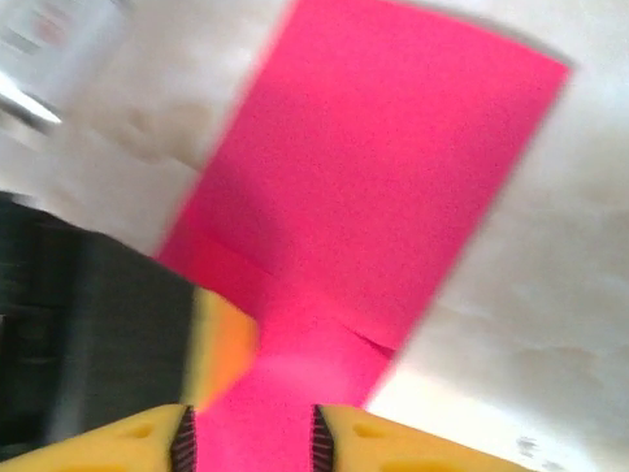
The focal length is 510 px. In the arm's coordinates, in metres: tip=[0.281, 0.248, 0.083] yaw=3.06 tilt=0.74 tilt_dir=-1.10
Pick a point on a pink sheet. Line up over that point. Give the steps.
Pink sheet: pixel (387, 116)
Spot straight below the gripper: (355, 382)
Gap right in the image ~ 0.014 m
Gap up in the image ~ 0.084 m
Image right, in the arm's axes = (cos(yaw), sin(yaw)) = (cos(3.06), sin(3.06)) = (-0.997, 0.082)
Image up, in the arm's axes = (-sin(yaw), cos(yaw)) = (-0.082, -0.997)
Move = gap right * image right + gap up * image up = 0.014 * (-0.997, 0.082) + 0.084 * (-0.082, -0.997) = (-0.021, -0.083) m
Goal = tip + move = (0.281, 0.248) + (-0.021, -0.083) = (0.260, 0.165) m
Distance to move = sqrt((-0.021)**2 + (-0.083)**2) = 0.086 m
Lined up to begin with (within 0.02 m)? 0.086 >= 0.02, so no
